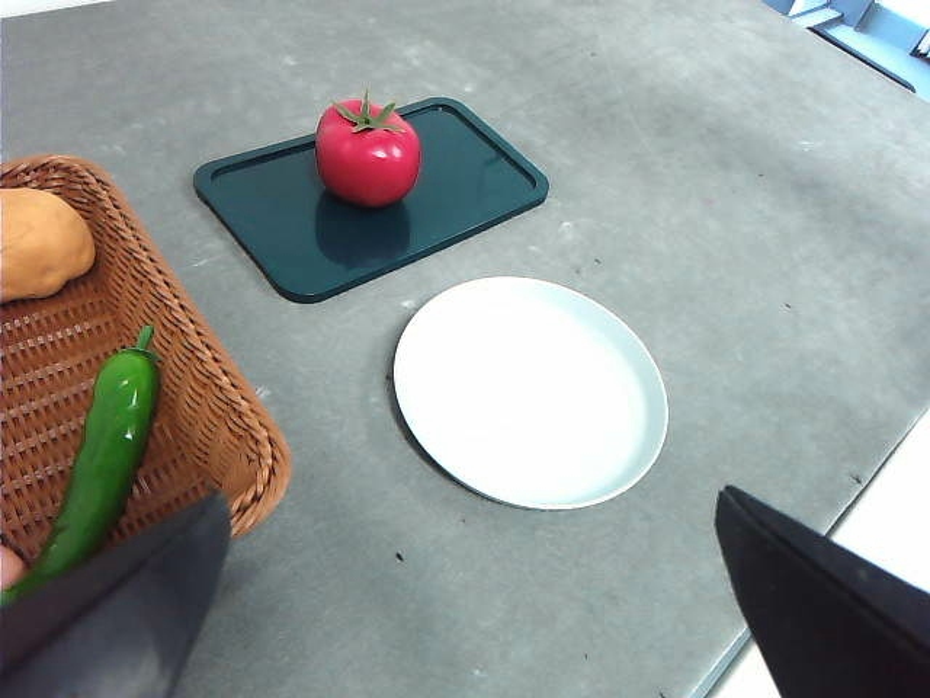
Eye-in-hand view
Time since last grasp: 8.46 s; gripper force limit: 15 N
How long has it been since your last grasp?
It has been 8.46 s since my last grasp.
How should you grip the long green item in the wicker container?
Close your fingers gently across the middle of its narrow body, keeping clear of the wicker side.
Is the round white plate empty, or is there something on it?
The round white plate is empty.
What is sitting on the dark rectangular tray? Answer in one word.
Tomato
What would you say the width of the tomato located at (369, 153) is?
Around 8 centimeters
